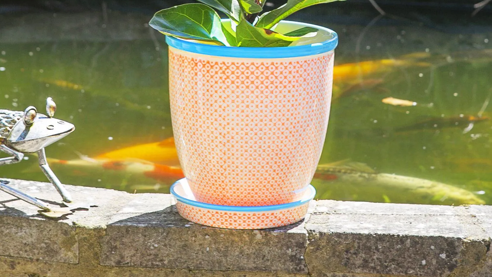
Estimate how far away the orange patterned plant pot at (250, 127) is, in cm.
178.9
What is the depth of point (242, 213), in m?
1.805
